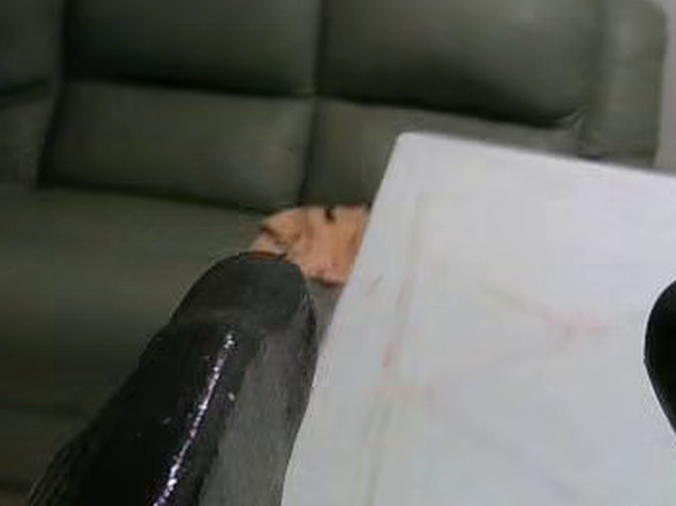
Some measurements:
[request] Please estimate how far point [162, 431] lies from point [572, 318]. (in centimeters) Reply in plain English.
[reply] About 40.0 centimeters, straight-line.
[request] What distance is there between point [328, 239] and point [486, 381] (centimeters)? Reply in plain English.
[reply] It's about 82.4 centimeters.
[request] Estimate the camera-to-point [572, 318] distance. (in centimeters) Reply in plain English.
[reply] 43.6 centimeters.
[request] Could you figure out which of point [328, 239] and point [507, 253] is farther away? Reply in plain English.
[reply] It would be point [328, 239].
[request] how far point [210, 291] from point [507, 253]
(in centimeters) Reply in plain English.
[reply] About 44.8 centimeters.
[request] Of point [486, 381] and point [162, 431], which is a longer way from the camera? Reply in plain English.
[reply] point [486, 381]
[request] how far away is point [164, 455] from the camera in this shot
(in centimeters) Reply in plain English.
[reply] That's 6.4 centimeters.
